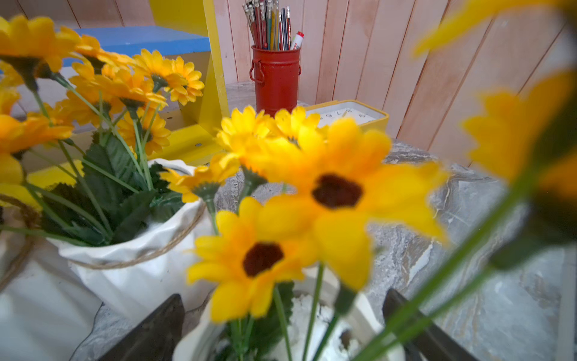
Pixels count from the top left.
Determine how far the end effector tips are from the blue board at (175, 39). Measure in m. Roughly is fine. Leave out the unit.
0.25
How far is the sunflower pot at (133, 272) in front of your fingers, counting only the gripper's forward direction (m)? Roughly is fine. Leave out the unit.
0.02
In this picture, the sunflower pot at (133, 272) is left of the gripper or right?
left
